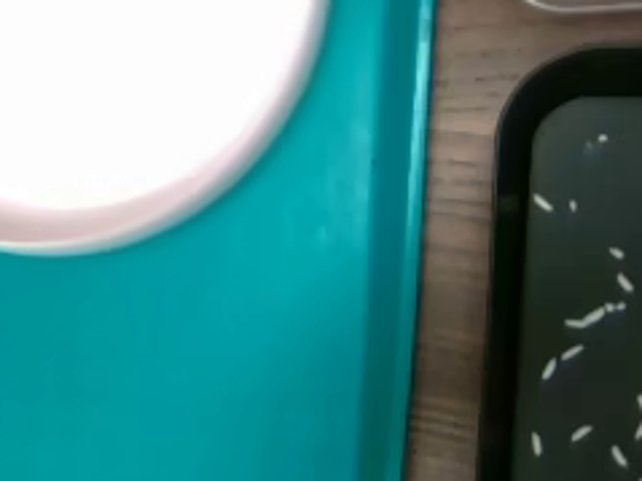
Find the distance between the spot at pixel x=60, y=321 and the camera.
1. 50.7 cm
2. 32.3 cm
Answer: 2.
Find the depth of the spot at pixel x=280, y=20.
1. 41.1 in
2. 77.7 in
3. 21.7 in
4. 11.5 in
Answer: 4.
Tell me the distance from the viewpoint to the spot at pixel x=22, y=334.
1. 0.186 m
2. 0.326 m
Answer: 2.
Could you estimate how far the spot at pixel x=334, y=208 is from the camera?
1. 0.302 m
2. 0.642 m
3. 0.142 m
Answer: 1.
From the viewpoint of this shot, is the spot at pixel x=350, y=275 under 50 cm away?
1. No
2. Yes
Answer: 2.
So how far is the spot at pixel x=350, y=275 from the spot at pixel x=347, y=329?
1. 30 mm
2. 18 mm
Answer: 2.
